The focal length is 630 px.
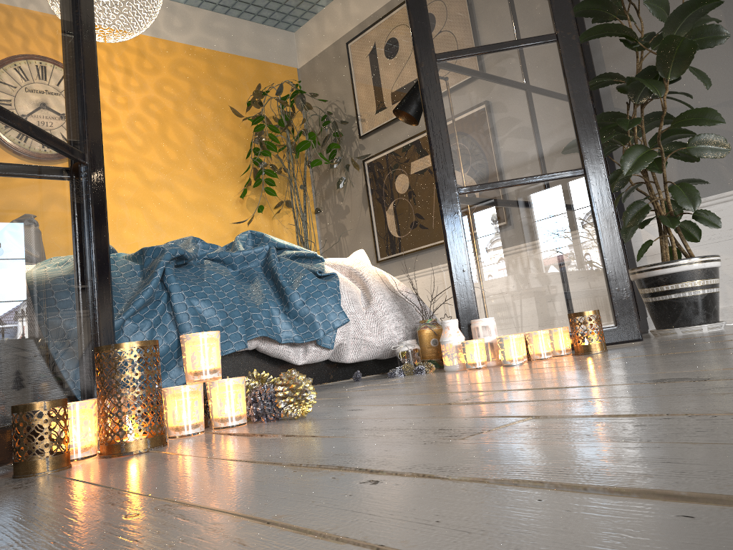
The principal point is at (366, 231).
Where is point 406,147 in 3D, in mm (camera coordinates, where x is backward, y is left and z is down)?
(-4553, -286, -602)

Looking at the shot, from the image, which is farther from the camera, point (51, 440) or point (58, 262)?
point (58, 262)

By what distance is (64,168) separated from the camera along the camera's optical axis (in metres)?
1.43

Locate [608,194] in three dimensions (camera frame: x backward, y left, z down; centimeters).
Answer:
(-236, -90, -14)

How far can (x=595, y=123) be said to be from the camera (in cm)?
241

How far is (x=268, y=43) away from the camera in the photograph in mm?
5497

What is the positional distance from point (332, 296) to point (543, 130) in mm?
1032

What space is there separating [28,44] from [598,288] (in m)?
1.95

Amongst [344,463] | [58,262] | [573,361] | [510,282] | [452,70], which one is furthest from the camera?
[452,70]

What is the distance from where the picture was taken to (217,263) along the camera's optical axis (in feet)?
7.95

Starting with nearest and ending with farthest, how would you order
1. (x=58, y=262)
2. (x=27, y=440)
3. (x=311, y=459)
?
1. (x=311, y=459)
2. (x=27, y=440)
3. (x=58, y=262)

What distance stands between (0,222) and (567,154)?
75.9 inches

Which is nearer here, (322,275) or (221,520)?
(221,520)

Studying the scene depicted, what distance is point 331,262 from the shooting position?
2857 mm

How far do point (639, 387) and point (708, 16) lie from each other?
7.84ft

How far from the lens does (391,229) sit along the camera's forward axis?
466 centimetres

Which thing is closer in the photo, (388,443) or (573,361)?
(388,443)

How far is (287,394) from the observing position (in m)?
1.24

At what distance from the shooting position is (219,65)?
5.12 m

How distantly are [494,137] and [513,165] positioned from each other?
14cm

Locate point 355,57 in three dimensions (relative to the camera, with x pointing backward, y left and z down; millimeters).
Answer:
(-5005, 88, -1375)

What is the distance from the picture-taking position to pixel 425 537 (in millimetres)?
407

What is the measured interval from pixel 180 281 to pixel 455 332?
3.19 ft
